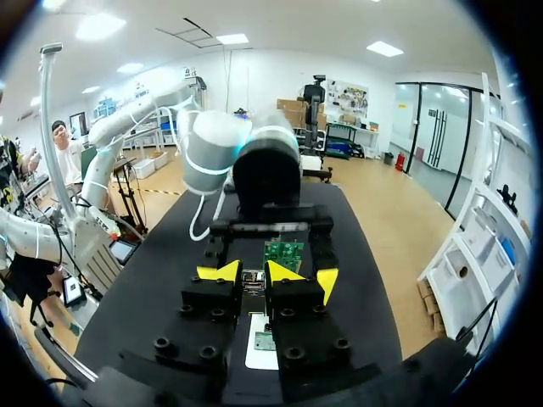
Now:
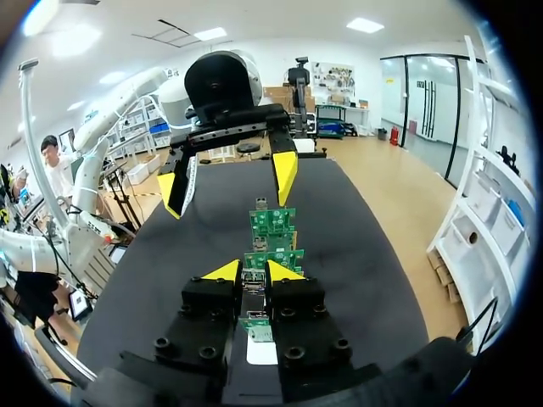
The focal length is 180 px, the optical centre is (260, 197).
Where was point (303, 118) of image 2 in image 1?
[313, 135]
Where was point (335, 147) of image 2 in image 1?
[341, 167]
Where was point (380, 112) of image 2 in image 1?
[389, 136]
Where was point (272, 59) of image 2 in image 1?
[290, 72]
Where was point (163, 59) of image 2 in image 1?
[183, 57]
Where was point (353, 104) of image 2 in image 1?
[363, 126]
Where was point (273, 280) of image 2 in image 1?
on the gripper
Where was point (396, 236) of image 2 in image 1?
[389, 263]
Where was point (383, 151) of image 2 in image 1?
[387, 175]
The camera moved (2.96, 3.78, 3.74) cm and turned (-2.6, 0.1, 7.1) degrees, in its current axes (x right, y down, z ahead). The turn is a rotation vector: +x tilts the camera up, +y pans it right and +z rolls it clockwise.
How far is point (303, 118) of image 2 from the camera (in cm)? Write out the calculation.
Same point in image 1: (313, 135)
Lens distortion: too large to triangulate
Depth ~ 224.5 cm
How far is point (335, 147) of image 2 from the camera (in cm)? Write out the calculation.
Same point in image 1: (341, 167)
Lens distortion: too large to triangulate
Depth ~ 297.7 cm
